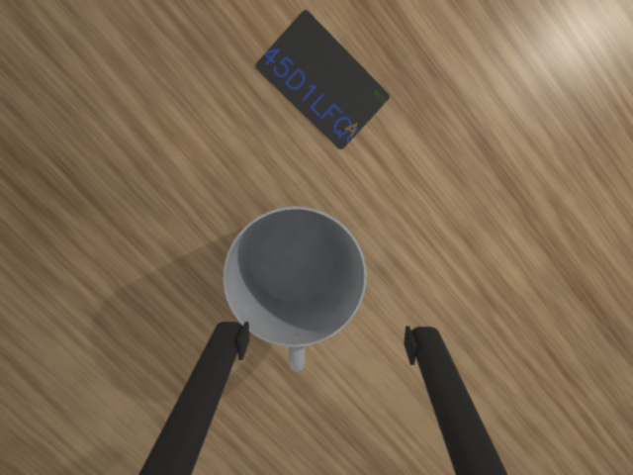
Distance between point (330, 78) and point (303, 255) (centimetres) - 13.1 cm
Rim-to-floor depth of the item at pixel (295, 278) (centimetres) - 6.8 cm
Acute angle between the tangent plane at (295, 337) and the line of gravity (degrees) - 1 deg
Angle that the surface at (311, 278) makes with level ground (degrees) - 0 deg
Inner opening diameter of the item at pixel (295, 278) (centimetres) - 8.0 cm
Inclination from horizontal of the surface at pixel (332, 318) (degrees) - 88 deg
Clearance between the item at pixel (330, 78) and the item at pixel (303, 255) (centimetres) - 5.1 cm
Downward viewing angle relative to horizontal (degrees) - 82 deg
